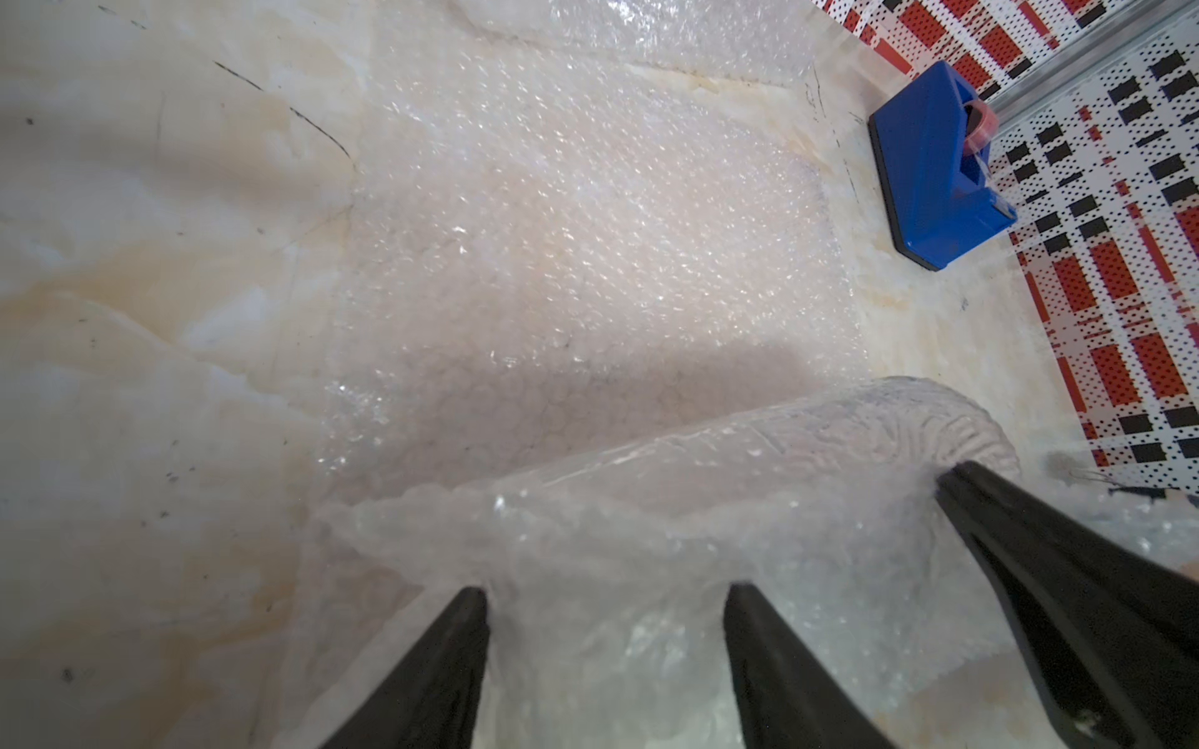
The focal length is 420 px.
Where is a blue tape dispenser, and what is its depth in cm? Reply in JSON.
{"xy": [934, 169], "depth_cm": 34.6}
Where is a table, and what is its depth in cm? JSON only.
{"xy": [130, 325], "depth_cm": 11.4}
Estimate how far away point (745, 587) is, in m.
0.091
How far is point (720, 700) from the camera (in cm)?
9.8
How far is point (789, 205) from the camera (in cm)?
29.3
